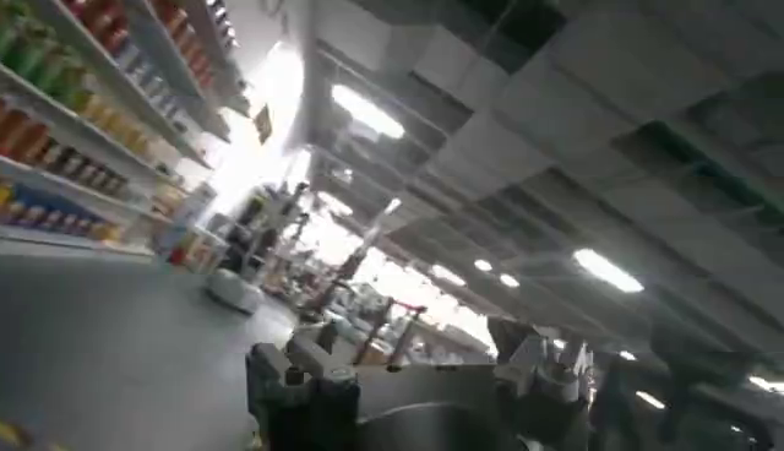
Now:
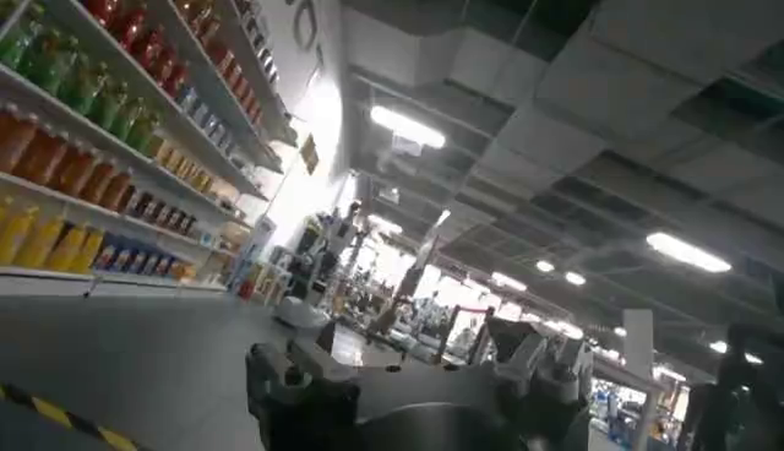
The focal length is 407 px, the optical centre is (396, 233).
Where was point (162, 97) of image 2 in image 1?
[94, 48]
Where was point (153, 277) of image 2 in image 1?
[70, 237]
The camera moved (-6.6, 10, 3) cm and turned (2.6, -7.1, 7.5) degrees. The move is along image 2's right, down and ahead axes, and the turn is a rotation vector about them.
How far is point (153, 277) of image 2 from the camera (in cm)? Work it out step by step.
In image 1: (70, 237)
Lens distortion: small
With the camera's turn undone = (70, 237) rotated by (-2.6, 7.1, -7.5) degrees = (149, 290)
Disparity in y = 290 - 277 = 13 px
Pixels from centre = 290 - 233 = 57 px
Depth = (focal length · move down - pixels from centre · move ahead) / disparity = (407 · 10 - 57 · 3) / 13 = (4070 - 171) / 13 = 3899 / 13 = 299.9 cm
